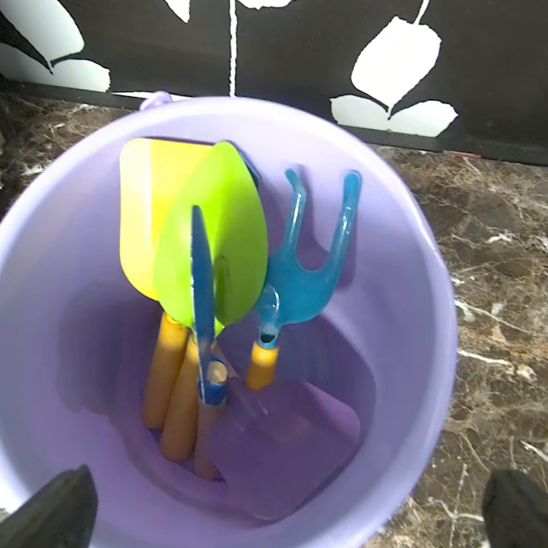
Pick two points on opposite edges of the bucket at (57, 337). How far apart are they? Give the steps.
Real size ~ 20.4 cm
Edges: (27, 188), (395, 510)
Size in pixels = sqrt((395 - 27)**2 + (510 - 188)**2) = 489 px
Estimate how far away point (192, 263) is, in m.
0.211
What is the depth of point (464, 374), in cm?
35.1
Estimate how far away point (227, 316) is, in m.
0.245
